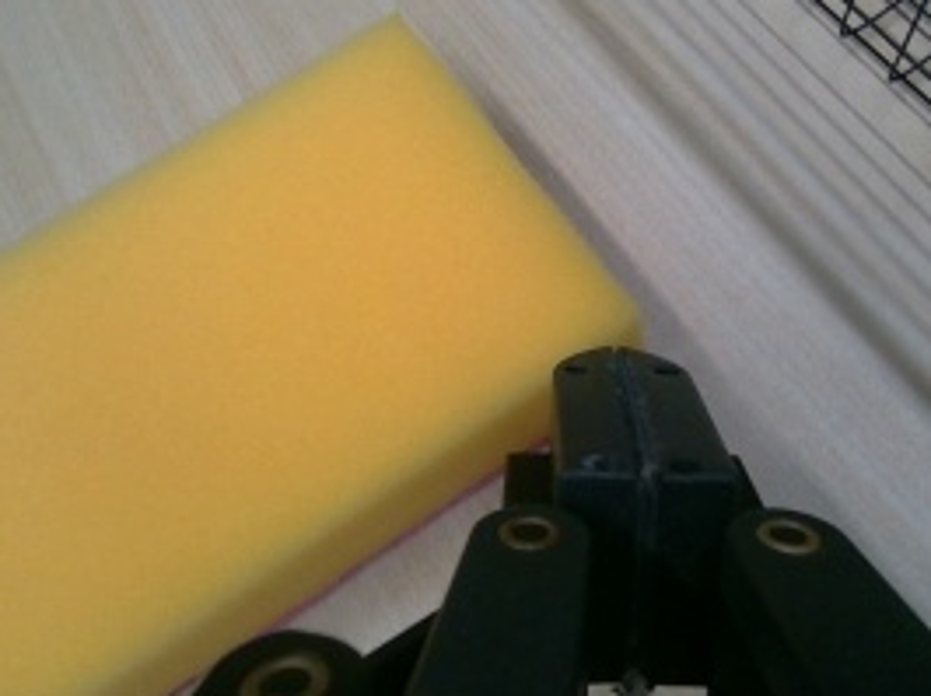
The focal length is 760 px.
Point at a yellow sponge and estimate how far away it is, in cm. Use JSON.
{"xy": [169, 414], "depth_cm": 10.7}
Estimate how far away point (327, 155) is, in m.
0.12
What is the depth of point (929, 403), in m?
0.12
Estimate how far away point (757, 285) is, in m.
0.13
